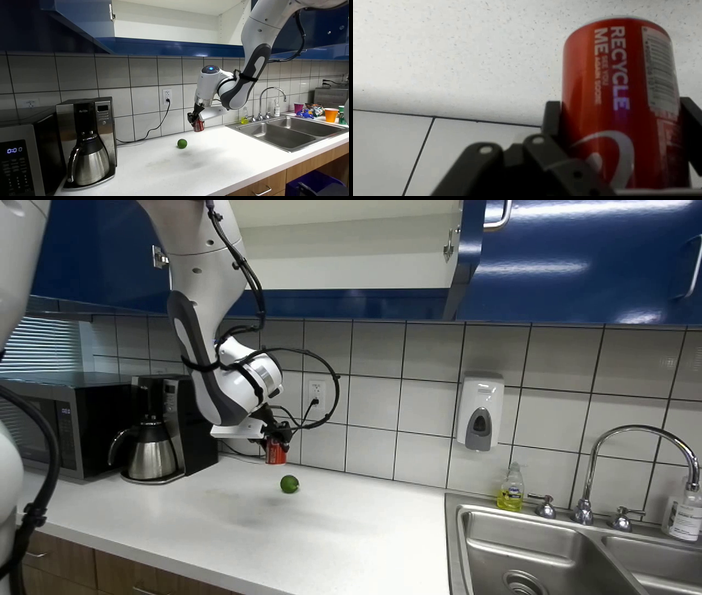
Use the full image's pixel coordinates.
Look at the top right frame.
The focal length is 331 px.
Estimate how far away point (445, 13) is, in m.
0.402
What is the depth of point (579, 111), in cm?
14.0
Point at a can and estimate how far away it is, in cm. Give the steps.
Location: (617, 93)
Edges: (562, 110), (679, 100)
Span in the image = √((679 − 562)² + (110 − 100)²) = 117 px
Actual span ≈ 5.2 cm
Depth = focal length × actual span ÷ span in the image = 331 × 5.2 ÷ 117 = 14.7 cm
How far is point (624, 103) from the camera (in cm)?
13.3
